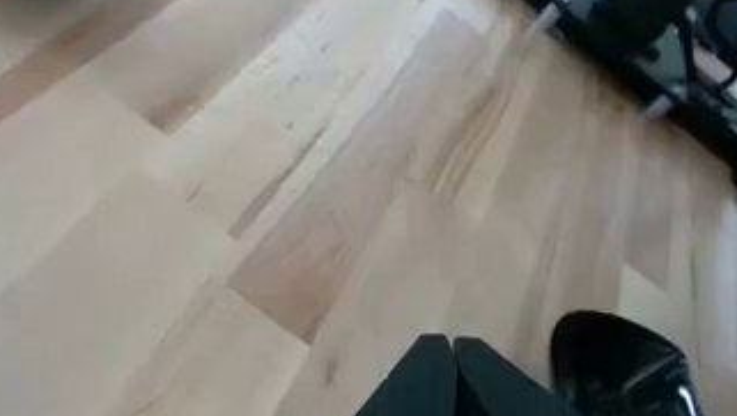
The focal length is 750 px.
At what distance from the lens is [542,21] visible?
0.543 m

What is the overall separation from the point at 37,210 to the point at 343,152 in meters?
0.141

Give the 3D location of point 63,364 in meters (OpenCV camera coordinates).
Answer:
(-0.091, 0.047, 0.223)

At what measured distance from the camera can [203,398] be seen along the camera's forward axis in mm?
238

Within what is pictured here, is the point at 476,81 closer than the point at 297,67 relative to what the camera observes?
No

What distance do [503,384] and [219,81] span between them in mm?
271

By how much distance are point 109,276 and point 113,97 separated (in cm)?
8.3

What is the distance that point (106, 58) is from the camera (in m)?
0.308

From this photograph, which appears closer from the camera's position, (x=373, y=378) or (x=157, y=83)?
(x=373, y=378)

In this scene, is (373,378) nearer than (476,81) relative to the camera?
Yes

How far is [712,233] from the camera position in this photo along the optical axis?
1.612 ft

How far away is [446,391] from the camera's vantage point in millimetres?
84

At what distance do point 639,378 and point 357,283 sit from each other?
14.3 cm

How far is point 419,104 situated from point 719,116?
11.27 inches

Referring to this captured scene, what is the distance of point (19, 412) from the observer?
0.208 m

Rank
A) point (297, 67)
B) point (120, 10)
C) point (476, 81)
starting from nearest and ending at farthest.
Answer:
point (120, 10) < point (297, 67) < point (476, 81)

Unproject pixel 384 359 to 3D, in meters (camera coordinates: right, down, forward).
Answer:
(0.006, 0.059, 0.286)

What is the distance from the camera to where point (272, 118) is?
33.7cm

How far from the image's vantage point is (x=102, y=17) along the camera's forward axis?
32.0 cm

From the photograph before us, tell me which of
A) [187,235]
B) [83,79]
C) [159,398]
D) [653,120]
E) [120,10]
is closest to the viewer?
[159,398]

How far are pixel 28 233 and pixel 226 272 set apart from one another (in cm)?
6.7

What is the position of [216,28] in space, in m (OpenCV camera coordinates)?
(-0.070, -0.083, 0.355)

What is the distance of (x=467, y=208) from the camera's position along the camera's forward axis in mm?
371
